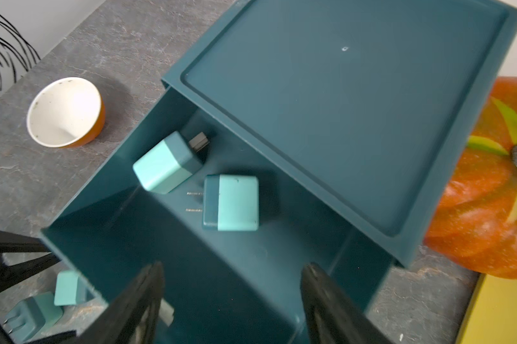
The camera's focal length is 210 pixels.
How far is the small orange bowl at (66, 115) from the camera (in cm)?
34.4
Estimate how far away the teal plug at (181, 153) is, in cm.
16.8
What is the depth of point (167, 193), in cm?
19.6
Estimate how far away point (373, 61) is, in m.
0.154
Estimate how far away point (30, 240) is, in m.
0.213
